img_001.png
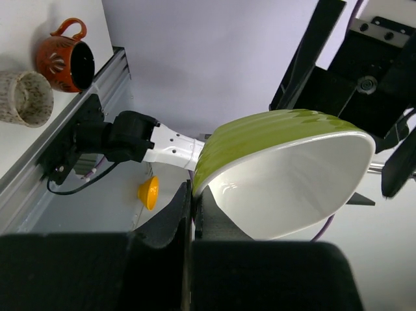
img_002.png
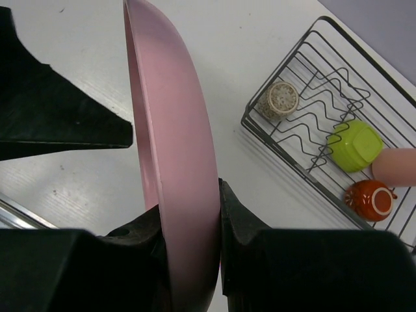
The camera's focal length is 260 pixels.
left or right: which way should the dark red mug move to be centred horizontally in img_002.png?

left

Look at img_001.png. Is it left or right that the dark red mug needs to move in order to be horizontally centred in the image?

right

